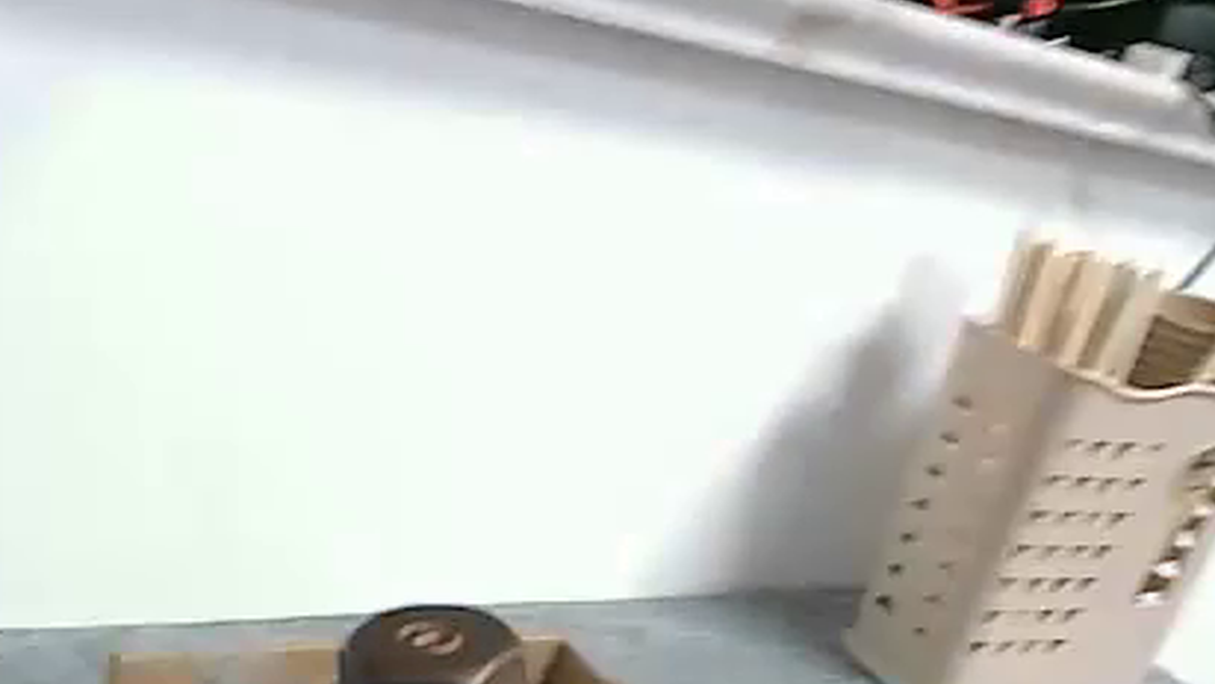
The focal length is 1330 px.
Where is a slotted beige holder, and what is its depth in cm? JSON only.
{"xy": [1060, 517], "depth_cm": 56.5}
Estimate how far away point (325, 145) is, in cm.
46.6
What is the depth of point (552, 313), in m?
0.543
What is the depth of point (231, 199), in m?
0.459
